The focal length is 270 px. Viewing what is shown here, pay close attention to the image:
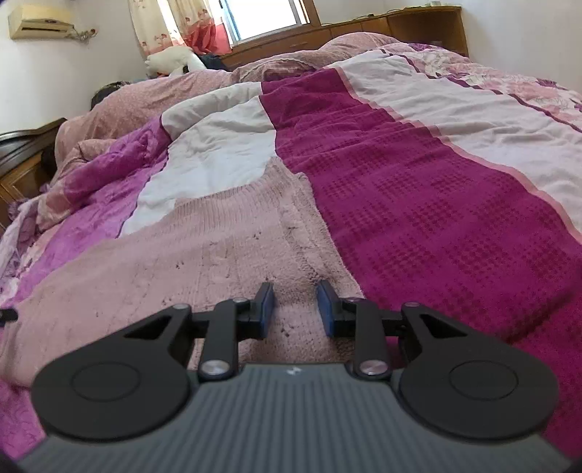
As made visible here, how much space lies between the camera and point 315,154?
1.021ft

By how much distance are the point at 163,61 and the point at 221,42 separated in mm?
541

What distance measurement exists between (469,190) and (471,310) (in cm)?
11.9

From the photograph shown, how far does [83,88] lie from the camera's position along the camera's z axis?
1749 mm

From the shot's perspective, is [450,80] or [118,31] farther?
[118,31]

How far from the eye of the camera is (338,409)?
0.04 meters

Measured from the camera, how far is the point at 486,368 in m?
0.05

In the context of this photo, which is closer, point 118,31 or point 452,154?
point 452,154

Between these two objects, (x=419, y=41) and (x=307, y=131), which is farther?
(x=419, y=41)

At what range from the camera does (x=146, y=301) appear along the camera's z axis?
163 mm

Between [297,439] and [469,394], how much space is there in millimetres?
37

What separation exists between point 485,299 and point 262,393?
0.404 feet

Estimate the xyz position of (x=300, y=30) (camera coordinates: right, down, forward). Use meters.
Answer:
(0.042, -1.731, 1.961)

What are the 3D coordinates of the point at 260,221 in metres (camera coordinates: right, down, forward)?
(-0.027, -0.003, 0.210)

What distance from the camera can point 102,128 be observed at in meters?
0.89

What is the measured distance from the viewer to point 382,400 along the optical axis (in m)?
0.04

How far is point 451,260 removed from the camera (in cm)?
14.3

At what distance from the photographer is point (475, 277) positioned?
125 millimetres

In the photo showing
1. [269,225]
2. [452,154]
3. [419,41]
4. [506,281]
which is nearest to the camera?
[506,281]

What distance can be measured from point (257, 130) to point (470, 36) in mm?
1849

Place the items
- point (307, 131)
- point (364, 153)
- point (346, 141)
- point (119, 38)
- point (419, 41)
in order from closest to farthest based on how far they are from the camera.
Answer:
1. point (364, 153)
2. point (346, 141)
3. point (307, 131)
4. point (419, 41)
5. point (119, 38)

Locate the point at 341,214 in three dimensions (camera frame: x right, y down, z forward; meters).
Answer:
(0.039, -0.009, 0.228)

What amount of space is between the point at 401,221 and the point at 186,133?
58.5 cm
